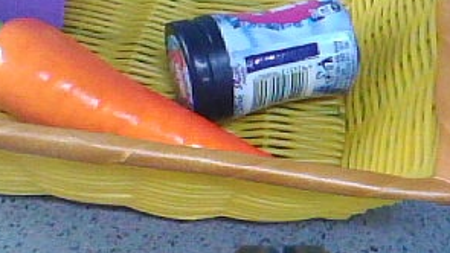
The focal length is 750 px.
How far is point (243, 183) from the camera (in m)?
0.266
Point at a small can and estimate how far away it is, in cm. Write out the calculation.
Position in the image: (238, 63)
Edges: (173, 75), (354, 39)
Size in the image = sqrt((354 - 173)^2 + (75 - 39)^2) = 185 px
True size: about 8.3 cm
Depth = focal length * true size / size in the image = 750 * 8.3 / 185 = 33.6 cm
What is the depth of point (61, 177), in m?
0.279
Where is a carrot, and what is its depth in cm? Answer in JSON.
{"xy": [37, 73], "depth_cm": 30.9}
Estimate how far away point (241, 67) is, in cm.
32.2
